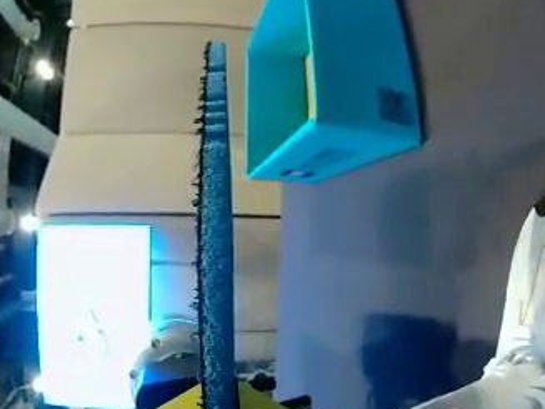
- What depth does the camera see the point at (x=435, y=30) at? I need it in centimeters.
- 35 centimetres
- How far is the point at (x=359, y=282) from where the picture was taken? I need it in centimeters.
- 53 centimetres
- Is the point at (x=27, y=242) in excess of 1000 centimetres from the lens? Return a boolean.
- False
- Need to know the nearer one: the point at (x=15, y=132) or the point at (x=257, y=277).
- The point at (x=257, y=277)
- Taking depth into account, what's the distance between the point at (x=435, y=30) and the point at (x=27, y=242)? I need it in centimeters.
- 649 centimetres
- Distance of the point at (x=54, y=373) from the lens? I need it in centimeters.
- 147 centimetres
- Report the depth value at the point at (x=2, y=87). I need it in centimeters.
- 426 centimetres
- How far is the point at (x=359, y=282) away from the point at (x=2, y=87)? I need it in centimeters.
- 617 centimetres
